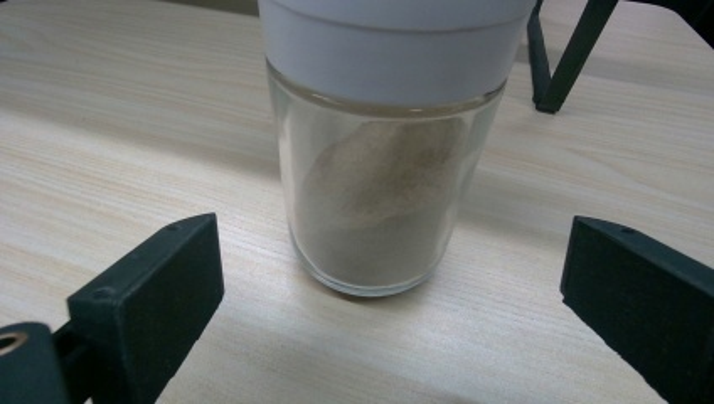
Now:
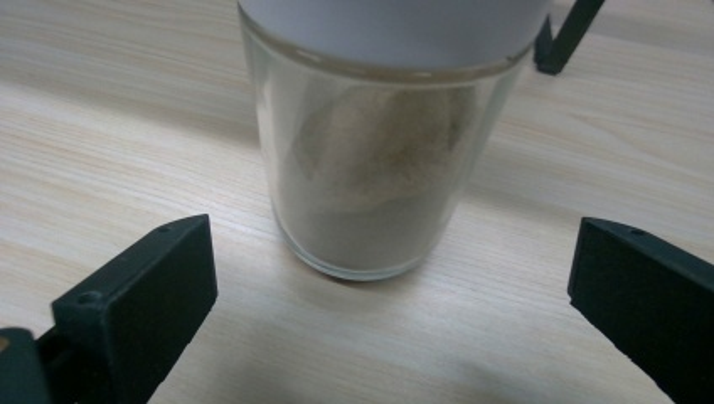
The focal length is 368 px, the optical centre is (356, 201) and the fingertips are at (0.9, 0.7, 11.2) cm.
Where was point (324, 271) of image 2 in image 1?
[335, 288]
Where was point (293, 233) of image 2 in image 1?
[307, 251]
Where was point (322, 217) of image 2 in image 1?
[332, 234]
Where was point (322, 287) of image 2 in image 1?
[334, 303]
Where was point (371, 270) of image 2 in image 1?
[377, 286]
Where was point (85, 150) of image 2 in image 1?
[125, 182]
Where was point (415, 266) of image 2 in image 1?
[419, 284]
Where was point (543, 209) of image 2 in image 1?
[542, 236]
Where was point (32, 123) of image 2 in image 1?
[82, 159]
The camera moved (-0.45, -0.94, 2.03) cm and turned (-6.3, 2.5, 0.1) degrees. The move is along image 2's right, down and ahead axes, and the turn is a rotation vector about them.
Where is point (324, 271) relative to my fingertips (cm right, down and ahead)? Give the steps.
Same point in image 1: (335, 288)
Lens distortion: small
Without the rotation = (335, 288) rotated by (6.3, -2.5, -0.1) degrees = (320, 246)
Disparity in y = 246 − 271 = -25 px
Pixels from centre = 246 − 201 = 45 px
Depth = (focal length × move down − pixels from centre × move ahead) / disparity = (368 × (-0.94) − 45 × 2.03) / (-25) = (-345.92 − 91.35) / (-25) = -437.27 / (-25) = 17.5 cm
Right of the camera = (x − centre x) × depth / focal length = (324 − 356) × 17.5 / 368 = -1.5 cm
Down from the camera = (y − centre y) × depth / focal length = (271 − 201) × 17.5 / 368 = 3.3 cm
Offset = (right, down, depth) − fingertips = (-1.5, 3.3, 17.5) − (0.9, 0.7, 11.2) = (-2.4, 2.6, 6.3) cm
Would the fingertips close on that exact spot? no
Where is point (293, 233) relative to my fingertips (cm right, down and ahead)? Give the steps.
Same point in image 1: (307, 251)
Lens distortion: small
Without the rotation = (307, 251) rotated by (6.3, -2.5, -0.1) degrees = (291, 211)
Disparity in y = 211 − 233 = -22 px
Pixels from centre = 211 − 201 = 10 px
Depth = (focal length × move down − pixels from centre × move ahead) / disparity = (368 × (-0.94) − 10 × 2.03) / (-22) = (-345.92 − 20.3) / (-22) = -366.22 / (-22) = 16.6 cm
Right of the camera = (x − centre x) × depth / focal length = (293 − 356) × 16.6 / 368 = -2.8 cm
Down from the camera = (y − centre y) × depth / focal length = (233 − 201) × 16.6 / 368 = 1.4 cm
Offset = (right, down, depth) − fingertips = (-2.8, 1.4, 16.6) − (0.9, 0.7, 11.2) = (-3.7, 0.7, 5.4) cm
Would the fingertips close on that exact spot? no
